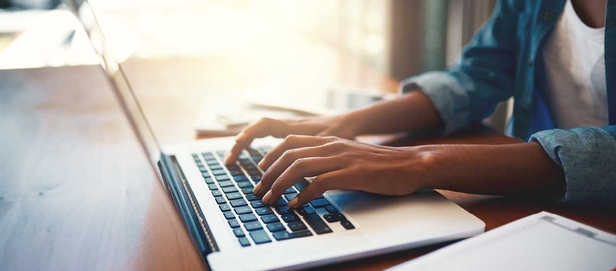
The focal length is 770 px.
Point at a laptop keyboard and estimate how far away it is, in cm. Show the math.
Position in the image: (255, 209)
Edge pixels: (192, 156), (351, 229)
Span in pixels = √((351 − 192)² + (229 − 156)²) = 175 px
Real span ≈ 18.0 cm
Depth = focal length × real span ÷ span in pixels = 770 × 18.0 ÷ 175 = 79.2 cm
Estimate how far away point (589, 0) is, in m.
1.056
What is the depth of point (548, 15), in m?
1.100
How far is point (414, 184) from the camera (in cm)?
81.9
